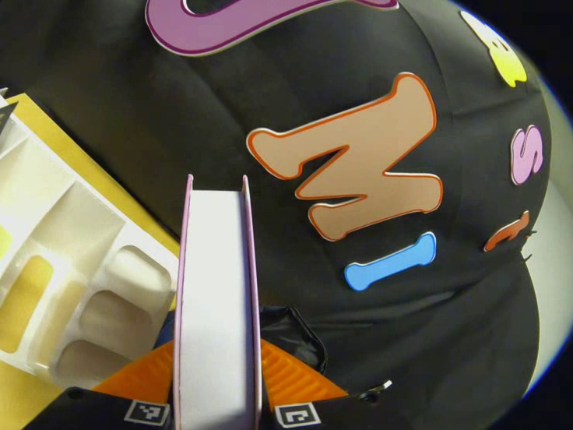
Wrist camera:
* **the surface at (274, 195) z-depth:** 43.8 cm
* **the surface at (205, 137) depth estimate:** 35.0 cm
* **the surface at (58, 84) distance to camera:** 23.2 cm
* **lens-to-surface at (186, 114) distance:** 31.9 cm
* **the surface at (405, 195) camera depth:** 45.2 cm
